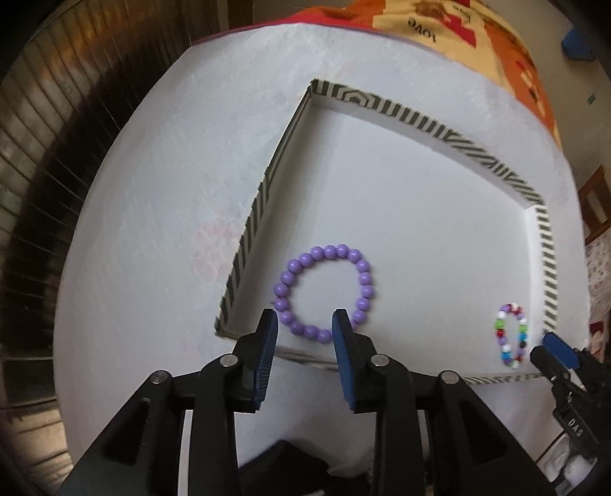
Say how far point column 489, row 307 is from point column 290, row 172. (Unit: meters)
0.222 metres

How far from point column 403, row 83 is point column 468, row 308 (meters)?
0.248 metres

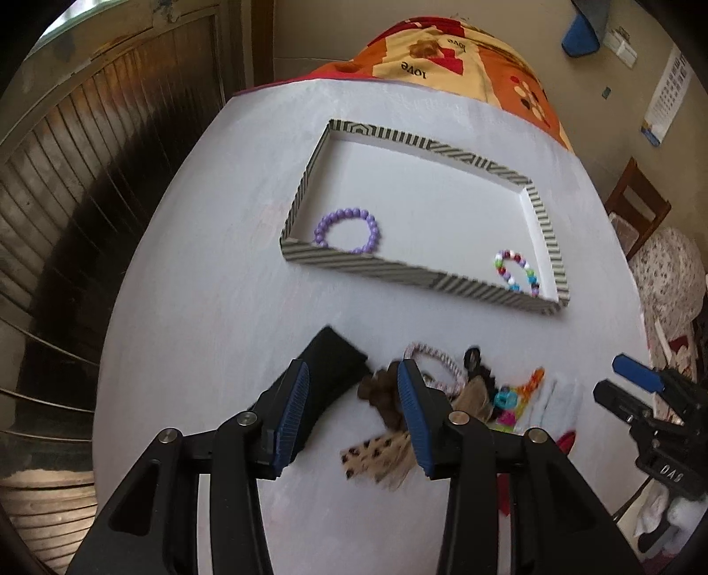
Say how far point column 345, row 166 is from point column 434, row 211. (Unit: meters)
0.128 metres

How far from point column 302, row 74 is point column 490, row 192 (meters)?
0.662 metres

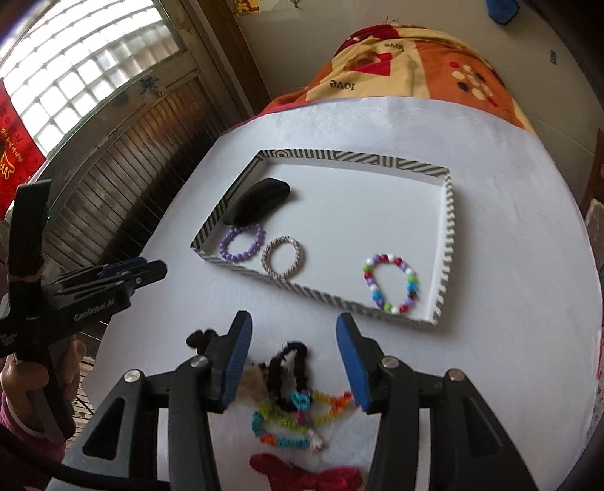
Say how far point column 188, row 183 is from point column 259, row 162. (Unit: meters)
0.192 metres

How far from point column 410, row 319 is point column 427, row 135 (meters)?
0.309 metres

